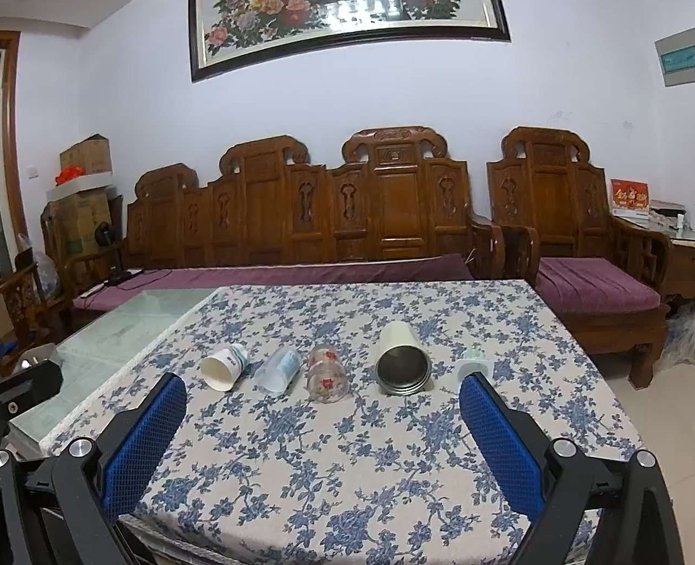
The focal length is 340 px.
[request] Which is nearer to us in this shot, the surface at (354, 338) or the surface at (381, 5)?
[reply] surface at (354, 338)
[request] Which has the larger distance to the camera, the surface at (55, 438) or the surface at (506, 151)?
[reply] surface at (506, 151)
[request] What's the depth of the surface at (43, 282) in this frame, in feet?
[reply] 4.5
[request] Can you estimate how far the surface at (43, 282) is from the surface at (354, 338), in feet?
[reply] 6.2
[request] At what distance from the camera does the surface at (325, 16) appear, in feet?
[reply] 4.5
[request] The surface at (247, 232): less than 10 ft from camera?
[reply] yes
